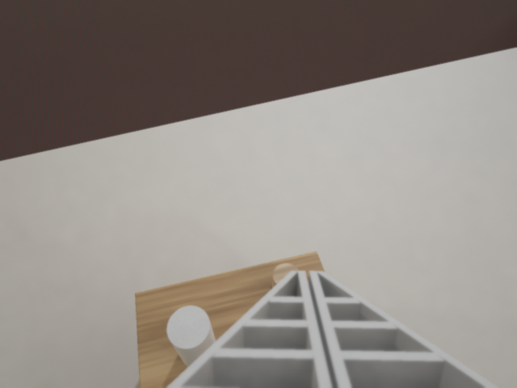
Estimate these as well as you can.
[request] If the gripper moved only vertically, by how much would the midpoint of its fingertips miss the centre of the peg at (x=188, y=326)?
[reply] 0.040 m
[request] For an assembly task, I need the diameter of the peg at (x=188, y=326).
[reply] 0.017 m
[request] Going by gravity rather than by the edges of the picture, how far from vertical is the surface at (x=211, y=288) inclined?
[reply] 90°
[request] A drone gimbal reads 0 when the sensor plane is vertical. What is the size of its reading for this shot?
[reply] 52°
